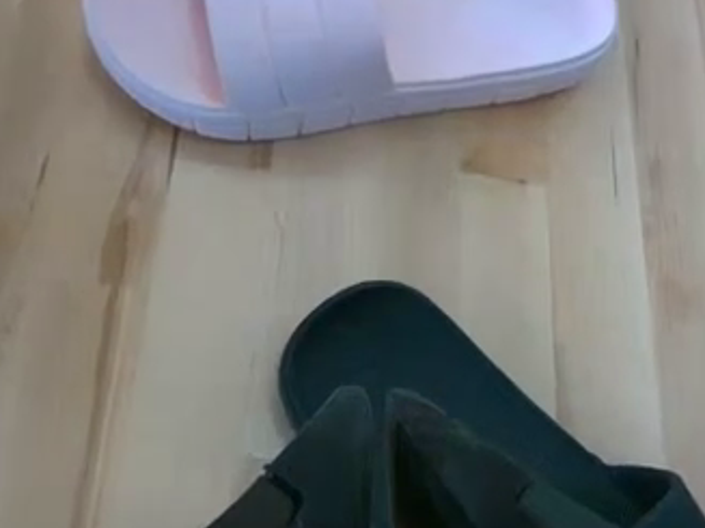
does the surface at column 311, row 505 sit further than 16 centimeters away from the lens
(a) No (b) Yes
a
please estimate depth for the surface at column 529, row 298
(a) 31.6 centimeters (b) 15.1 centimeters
a
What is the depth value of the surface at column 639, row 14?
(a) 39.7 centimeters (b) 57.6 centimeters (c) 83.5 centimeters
a
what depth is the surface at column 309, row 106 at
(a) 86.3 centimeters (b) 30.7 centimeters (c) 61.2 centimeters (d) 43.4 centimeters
b
